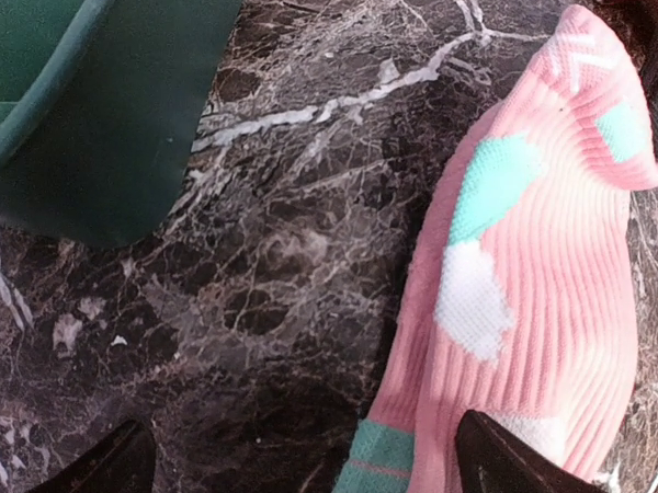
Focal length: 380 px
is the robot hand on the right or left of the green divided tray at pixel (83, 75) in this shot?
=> right
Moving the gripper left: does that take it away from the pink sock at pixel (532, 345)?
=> Yes
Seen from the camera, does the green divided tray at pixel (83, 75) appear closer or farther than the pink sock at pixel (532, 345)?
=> closer
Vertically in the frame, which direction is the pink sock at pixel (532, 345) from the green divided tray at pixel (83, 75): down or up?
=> down
